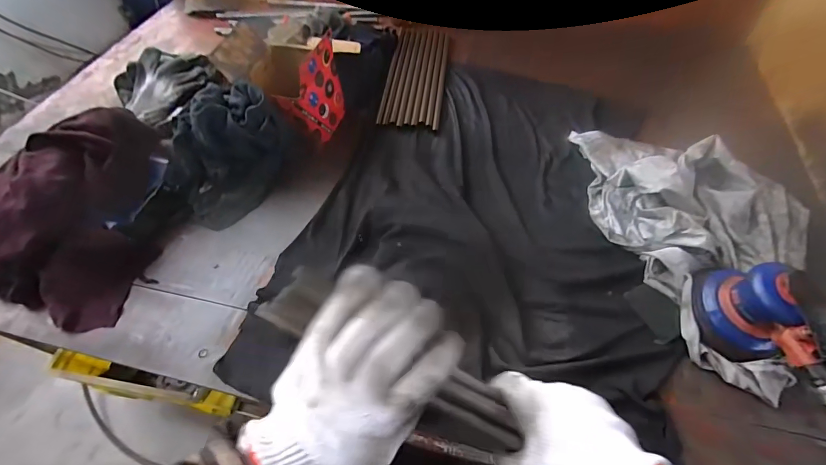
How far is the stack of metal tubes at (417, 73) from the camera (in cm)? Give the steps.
Opposite edges: (420, 28), (407, 126)
Real size ≈ 21.0 cm
Size in pixels = √((420 − 407)² + (126 − 28)²) = 99 px
Focal length ≈ 380 px
Depth = focal length × real size ÷ size in pixels = 380 × 21.0 ÷ 99 = 80.6 cm
